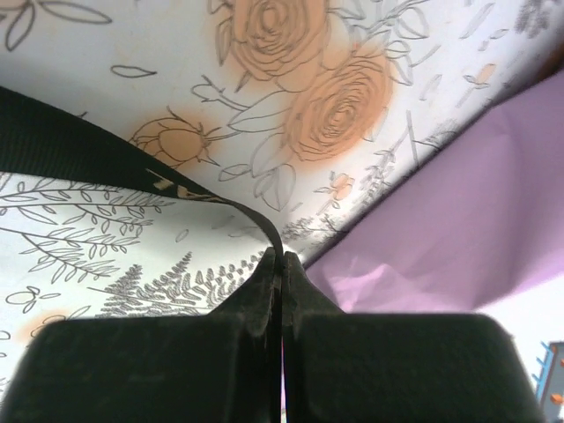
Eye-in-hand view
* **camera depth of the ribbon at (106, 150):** 7.9 cm
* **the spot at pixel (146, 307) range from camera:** 14.0 cm
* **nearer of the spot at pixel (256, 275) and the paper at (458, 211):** the spot at pixel (256, 275)
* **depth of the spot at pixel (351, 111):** 11.7 cm
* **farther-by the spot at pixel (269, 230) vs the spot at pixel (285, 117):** 3.5 cm
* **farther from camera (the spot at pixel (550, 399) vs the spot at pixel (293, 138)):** the spot at pixel (550, 399)
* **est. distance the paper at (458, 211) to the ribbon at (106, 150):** 15.2 cm
